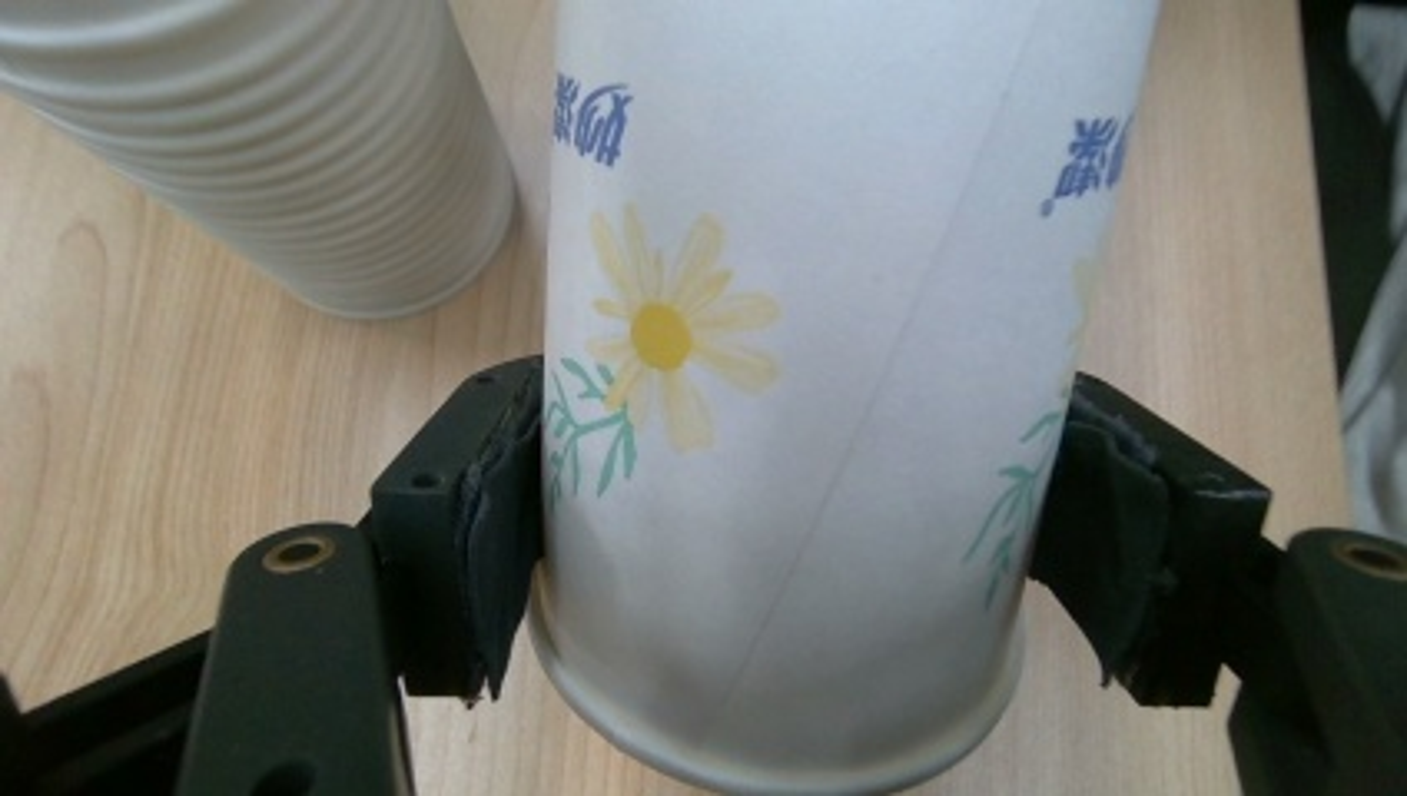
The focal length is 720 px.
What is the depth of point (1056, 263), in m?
0.061
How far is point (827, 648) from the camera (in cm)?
6.9
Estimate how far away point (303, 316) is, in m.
0.192
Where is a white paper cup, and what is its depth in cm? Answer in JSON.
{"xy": [827, 223], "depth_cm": 5.5}
